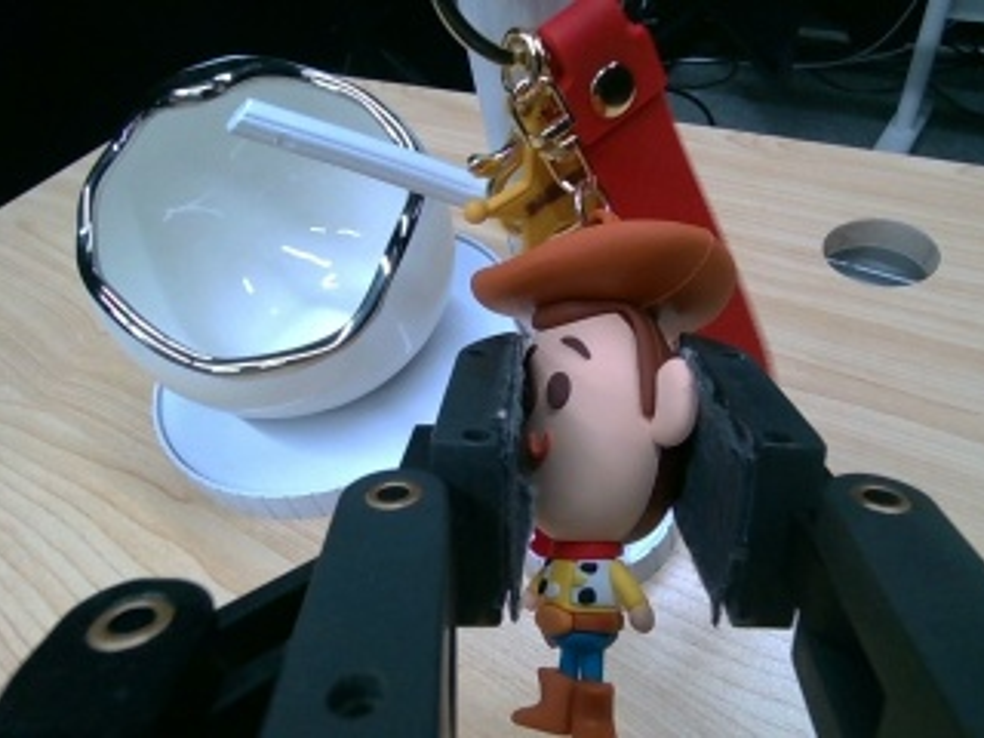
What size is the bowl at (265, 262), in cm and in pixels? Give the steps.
True size: about 13.0 cm
Edges: (142, 114), (398, 370)
Apparent size = sqrt((398 - 142)^2 + (370 - 114)^2) = 362 px
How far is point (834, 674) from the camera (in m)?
0.067
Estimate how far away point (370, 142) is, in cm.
12.5
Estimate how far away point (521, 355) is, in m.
0.097
